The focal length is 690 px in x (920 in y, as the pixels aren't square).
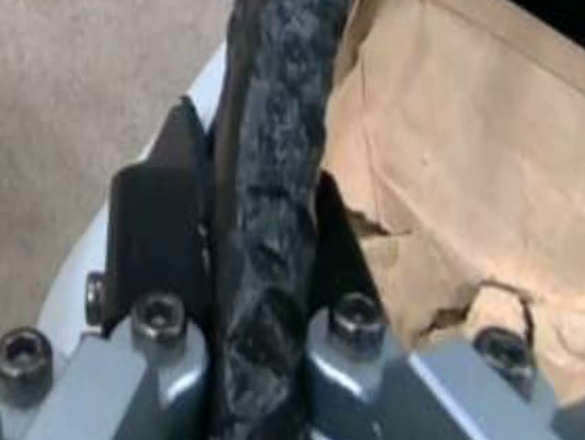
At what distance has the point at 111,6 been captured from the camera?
2.799 feet

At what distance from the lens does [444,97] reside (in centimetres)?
18.3

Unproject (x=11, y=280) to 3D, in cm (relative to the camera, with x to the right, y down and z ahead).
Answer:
(-25.0, 4.2, 58.1)

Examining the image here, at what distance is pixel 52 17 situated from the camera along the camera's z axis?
0.774 m

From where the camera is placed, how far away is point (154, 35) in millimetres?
878

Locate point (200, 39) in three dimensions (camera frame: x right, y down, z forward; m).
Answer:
(-0.128, -0.189, 0.939)

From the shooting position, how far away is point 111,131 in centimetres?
74.6

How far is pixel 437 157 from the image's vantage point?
0.184 meters

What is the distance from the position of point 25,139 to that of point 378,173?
0.565 metres

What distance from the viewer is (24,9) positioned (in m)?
0.750

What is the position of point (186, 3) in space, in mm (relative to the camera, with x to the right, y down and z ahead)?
(-152, -235, 962)

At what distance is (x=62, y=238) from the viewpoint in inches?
25.01

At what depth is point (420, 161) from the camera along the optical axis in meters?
0.184

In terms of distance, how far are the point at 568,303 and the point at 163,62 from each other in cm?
73.2
